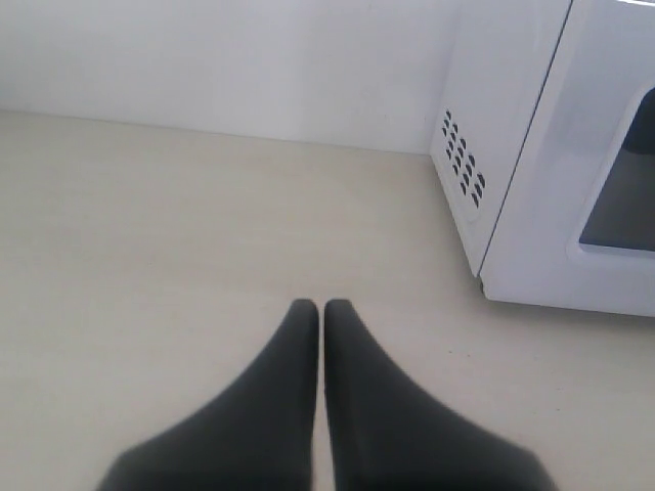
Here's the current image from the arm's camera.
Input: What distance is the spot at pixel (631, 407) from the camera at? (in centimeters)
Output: ~35.5 cm.
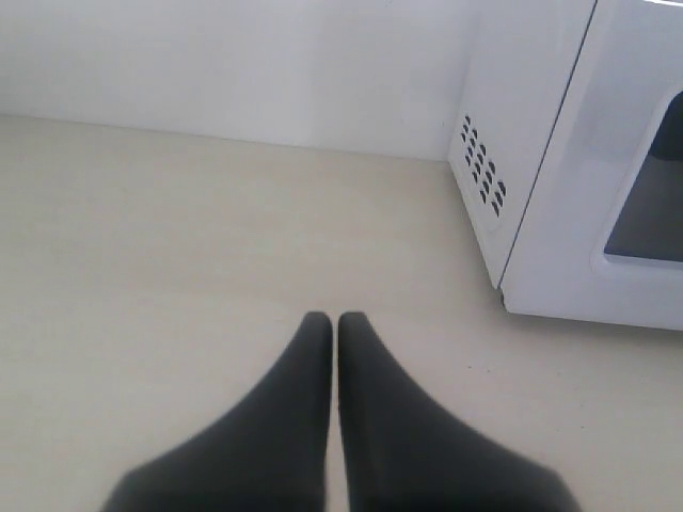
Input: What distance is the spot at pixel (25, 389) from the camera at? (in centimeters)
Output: ~32.8 cm.
